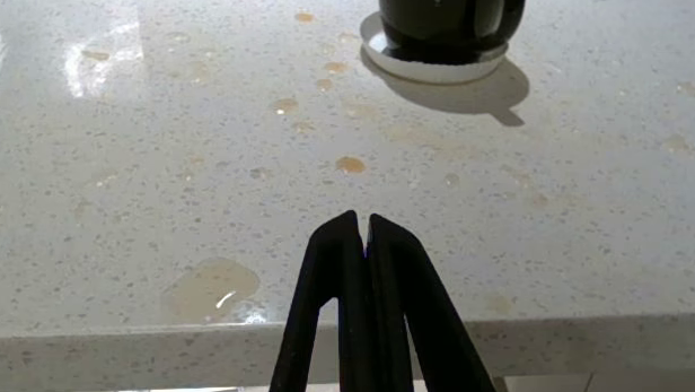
Which one is more distant from the lens: the surface at (15, 333) or the surface at (458, 33)?
=> The surface at (458, 33).
The surface at (383, 136) — depth?
=> ~444 millimeters.
Depth to the surface at (354, 33), please.
=> ~556 millimeters.
distance camera the surface at (19, 50)
=> ~508 millimeters.
